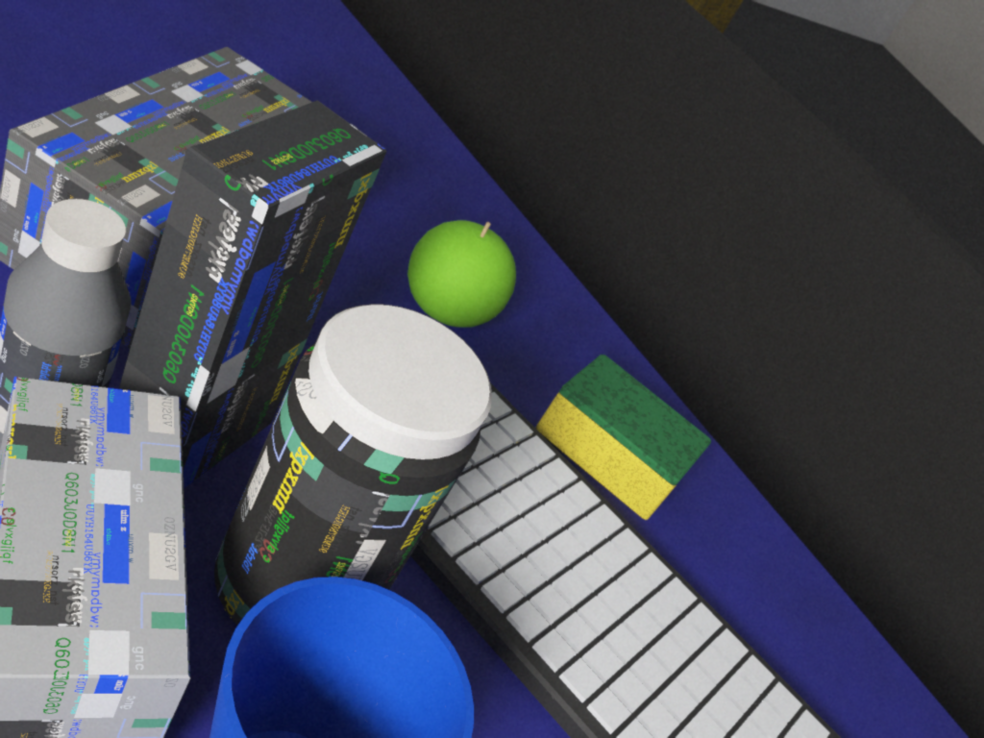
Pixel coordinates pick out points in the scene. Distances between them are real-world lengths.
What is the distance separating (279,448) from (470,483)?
0.176 metres

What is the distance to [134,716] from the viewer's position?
1.198 ft

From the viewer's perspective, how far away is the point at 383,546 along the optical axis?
1.363 feet

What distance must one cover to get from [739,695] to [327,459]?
27.7 centimetres

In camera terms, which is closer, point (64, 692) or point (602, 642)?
point (64, 692)

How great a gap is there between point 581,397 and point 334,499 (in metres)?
0.257

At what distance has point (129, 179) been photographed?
52.1cm

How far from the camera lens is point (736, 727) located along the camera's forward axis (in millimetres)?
525

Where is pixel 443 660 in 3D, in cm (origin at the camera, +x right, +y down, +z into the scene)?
(-1.8, 10.9, 39.0)

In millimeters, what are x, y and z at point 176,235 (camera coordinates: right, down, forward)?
(-125, -53, 412)

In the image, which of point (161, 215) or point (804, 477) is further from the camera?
point (804, 477)

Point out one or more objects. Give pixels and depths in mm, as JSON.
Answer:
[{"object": "sponge", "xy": [622, 434], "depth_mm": 614}, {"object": "jar", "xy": [356, 456], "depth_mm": 381}]

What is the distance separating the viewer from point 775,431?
969mm

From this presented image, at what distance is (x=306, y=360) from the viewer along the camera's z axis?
0.404 meters

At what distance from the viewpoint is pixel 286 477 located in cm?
40.3

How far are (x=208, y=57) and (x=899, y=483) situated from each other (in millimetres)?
645

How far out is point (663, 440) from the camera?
0.627m

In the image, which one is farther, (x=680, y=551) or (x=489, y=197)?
(x=489, y=197)
